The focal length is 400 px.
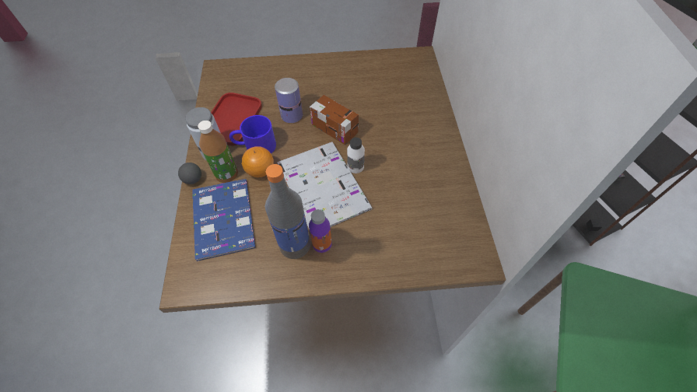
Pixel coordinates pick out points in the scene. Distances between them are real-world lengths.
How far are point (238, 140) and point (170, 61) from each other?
1296 mm

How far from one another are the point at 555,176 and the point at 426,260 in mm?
363

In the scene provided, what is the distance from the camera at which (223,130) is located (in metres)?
1.166

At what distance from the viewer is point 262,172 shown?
40.62 inches

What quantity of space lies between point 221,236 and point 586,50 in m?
0.824

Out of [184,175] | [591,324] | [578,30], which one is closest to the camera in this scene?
[578,30]

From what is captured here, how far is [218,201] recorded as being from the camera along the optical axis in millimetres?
1021

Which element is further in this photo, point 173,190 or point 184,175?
point 173,190

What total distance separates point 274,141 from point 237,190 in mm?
181

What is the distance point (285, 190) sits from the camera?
75.2 cm

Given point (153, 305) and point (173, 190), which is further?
point (173, 190)

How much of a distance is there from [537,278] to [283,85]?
1.356 meters

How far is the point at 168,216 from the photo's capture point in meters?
1.911

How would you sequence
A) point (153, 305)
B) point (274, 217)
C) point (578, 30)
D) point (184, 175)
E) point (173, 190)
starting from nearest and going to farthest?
1. point (578, 30)
2. point (274, 217)
3. point (184, 175)
4. point (153, 305)
5. point (173, 190)

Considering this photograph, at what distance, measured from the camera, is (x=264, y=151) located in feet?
3.396

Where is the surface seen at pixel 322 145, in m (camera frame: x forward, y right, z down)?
(1.122, -0.074, -0.142)

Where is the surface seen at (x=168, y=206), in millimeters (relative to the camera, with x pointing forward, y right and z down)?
(1942, -884, 52)

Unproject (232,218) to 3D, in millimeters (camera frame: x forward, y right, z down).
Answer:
(993, -290, 58)

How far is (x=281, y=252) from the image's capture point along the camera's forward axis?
0.949 meters

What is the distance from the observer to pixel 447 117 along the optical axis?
118.8 cm

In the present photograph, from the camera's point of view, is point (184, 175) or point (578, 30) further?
point (184, 175)

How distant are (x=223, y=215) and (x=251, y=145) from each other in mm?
206

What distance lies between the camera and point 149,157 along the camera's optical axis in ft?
6.928
